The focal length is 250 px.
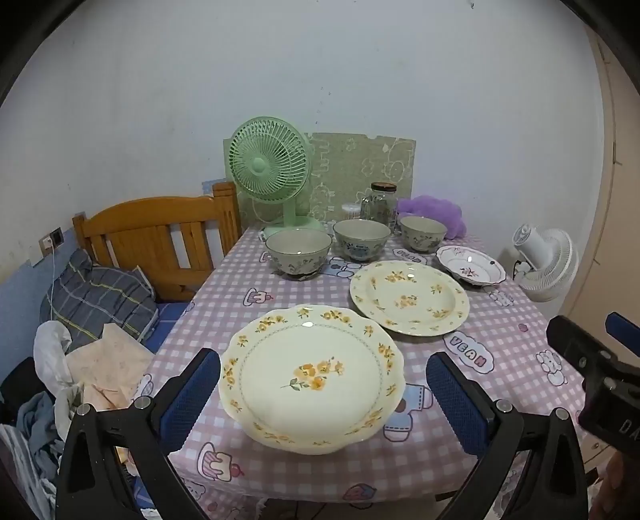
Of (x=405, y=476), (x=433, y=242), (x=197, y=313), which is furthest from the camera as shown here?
(x=433, y=242)

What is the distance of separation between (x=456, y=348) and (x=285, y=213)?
0.53 m

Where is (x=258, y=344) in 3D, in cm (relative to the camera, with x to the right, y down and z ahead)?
(-8.5, 8.5, 30.9)

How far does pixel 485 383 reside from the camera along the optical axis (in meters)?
0.26

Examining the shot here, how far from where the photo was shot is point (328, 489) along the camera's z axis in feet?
0.55

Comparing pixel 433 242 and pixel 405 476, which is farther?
pixel 433 242

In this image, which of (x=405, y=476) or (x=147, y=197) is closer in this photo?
(x=405, y=476)

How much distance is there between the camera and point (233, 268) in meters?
0.51

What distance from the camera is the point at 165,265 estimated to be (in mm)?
852

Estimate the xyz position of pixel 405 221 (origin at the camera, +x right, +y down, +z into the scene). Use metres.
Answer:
(0.212, -0.149, 0.595)

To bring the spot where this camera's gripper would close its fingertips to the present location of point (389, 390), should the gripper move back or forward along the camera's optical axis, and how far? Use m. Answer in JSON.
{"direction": "forward", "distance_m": 0.108}

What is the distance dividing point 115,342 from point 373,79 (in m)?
1.05

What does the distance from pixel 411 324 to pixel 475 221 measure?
25.71 inches

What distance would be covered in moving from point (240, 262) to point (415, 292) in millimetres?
375

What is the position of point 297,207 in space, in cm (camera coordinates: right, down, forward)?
(-7.8, -23.0, 75.3)

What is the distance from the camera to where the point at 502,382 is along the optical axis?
0.25m

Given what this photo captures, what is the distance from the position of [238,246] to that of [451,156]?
2.287 feet

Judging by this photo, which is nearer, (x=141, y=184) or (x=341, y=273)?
(x=341, y=273)

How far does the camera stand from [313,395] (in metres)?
0.26

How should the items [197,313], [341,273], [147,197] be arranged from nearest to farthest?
1. [197,313]
2. [341,273]
3. [147,197]

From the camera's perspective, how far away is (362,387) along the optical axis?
263 millimetres

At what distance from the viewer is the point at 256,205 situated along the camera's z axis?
75.2cm

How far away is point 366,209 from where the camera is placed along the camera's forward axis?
0.65 metres

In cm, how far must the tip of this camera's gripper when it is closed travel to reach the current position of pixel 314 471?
16.0

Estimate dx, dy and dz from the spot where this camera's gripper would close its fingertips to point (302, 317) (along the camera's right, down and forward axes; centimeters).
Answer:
(-2.8, 1.9, 21.5)

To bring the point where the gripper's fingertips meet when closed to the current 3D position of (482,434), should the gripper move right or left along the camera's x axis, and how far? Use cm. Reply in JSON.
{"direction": "right", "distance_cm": 5.3}

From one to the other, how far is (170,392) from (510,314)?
0.52 meters
